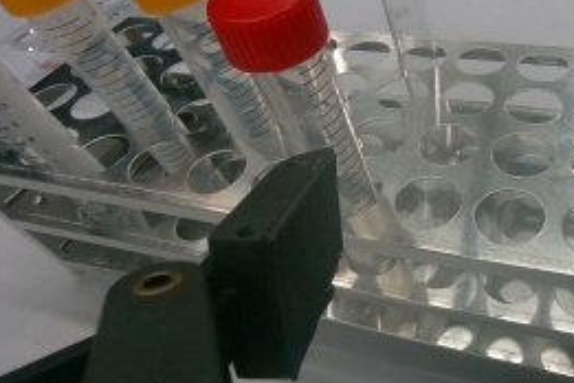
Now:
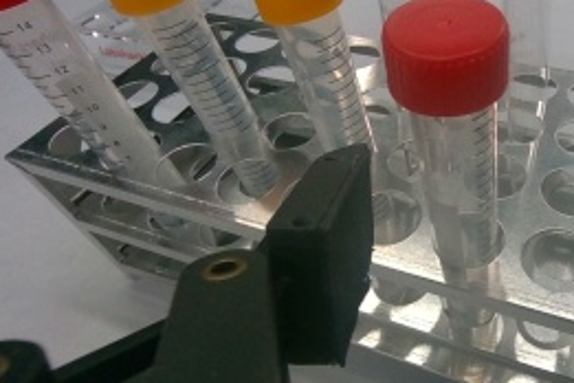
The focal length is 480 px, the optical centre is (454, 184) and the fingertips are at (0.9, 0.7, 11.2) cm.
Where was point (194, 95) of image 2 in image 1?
[101, 88]
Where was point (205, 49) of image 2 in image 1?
[103, 44]
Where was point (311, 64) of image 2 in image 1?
[195, 49]
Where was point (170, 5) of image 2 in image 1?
[57, 5]
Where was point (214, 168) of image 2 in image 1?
[128, 153]
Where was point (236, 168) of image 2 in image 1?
[151, 152]
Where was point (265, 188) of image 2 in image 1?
[181, 166]
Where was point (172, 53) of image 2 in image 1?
[71, 50]
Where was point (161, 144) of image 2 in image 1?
[78, 137]
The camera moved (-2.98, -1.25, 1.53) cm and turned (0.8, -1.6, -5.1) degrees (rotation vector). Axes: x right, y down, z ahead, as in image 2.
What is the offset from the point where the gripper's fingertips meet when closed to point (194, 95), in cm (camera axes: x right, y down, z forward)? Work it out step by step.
Match in image 1: (101, 88)
Lens distortion: small
Without the rotation = (101, 88) rotated by (-0.8, 1.6, 5.1) degrees = (132, 67)
Parallax in x = 132 − 194 = -62 px
Pixels from centre = 132 − 454 = -322 px
Depth = (focal length × move right − pixels from centre × move ahead) / parallax = (480 × (-2.98) − (-322) × 1.53) / (-62) = (-1430.4 − (-492.66)) / (-62) = -937.74 / (-62) = 15.1 cm
Right of the camera = (x − centre x) × depth / focal length = (194 − 454) × 15.1 / 480 = -8.2 cm
Down from the camera = (y − centre y) × depth / focal length = (95 − 184) × 15.1 / 480 = -2.8 cm
Offset = (right, down, depth) − fingertips = (-8.2, -2.8, 15.1) − (0.9, 0.7, 11.2) = (-9.1, -3.5, 3.9) cm
Between the fingers? no
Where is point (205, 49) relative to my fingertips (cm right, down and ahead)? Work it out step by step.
Match in image 1: (103, 44)
Lens distortion: small
Without the rotation = (103, 44) rotated by (-0.8, 1.6, 5.1) degrees = (138, 25)
Parallax in x = 138 − 205 = -67 px
Pixels from centre = 138 − 454 = -316 px
Depth = (focal length × move right − pixels from centre × move ahead) / parallax = (480 × (-2.98) − (-316) × 1.53) / (-67) = (-1430.4 − (-483.48)) / (-67) = -946.92 / (-67) = 14.1 cm
Right of the camera = (x − centre x) × depth / focal length = (205 − 454) × 14.1 / 480 = -7.3 cm
Down from the camera = (y − centre y) × depth / focal length = (49 − 184) × 14.1 / 480 = -4.0 cm
Offset = (right, down, depth) − fingertips = (-7.3, -4.0, 14.1) − (0.9, 0.7, 11.2) = (-8.2, -4.7, 2.9) cm
Between the fingers? no
